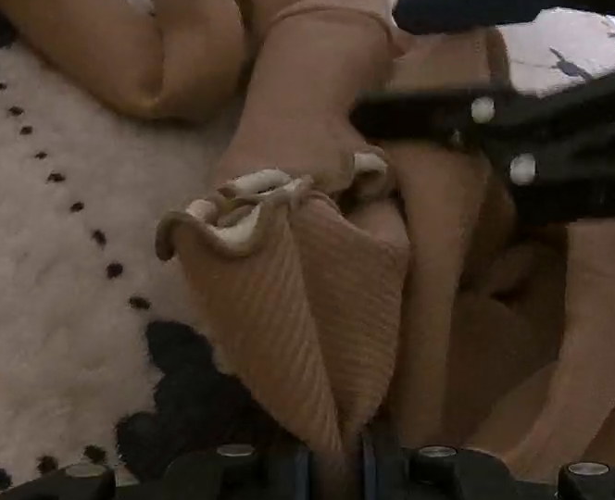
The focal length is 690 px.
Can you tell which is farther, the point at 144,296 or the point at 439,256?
the point at 144,296

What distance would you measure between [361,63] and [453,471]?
167mm

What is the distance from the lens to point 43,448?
0.554ft

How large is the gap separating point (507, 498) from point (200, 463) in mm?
44

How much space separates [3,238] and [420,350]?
13.7 centimetres

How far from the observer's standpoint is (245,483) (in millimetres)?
100

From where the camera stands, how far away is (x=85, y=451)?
175mm

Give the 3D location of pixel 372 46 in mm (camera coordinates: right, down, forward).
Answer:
(23, -73, 241)

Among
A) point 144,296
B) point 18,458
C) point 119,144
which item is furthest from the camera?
point 119,144

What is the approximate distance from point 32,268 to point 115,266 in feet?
0.10

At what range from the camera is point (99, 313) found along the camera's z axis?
0.21 m

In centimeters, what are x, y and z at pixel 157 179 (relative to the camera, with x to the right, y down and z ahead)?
(-5.8, -2.7, 26.6)

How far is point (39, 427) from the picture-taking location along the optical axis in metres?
0.17

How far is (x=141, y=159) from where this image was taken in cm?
26.9

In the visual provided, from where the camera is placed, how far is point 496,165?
189mm

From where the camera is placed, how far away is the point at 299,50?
0.23 metres

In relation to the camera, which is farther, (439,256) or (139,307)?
(139,307)

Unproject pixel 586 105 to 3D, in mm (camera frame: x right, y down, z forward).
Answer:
(75, -39, 174)

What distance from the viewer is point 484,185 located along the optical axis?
19.8 centimetres

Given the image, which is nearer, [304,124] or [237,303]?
[237,303]

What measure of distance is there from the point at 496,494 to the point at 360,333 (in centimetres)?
6.4

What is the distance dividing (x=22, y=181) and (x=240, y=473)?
17.0 cm

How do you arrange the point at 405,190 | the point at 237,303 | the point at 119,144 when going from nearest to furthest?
the point at 237,303, the point at 405,190, the point at 119,144
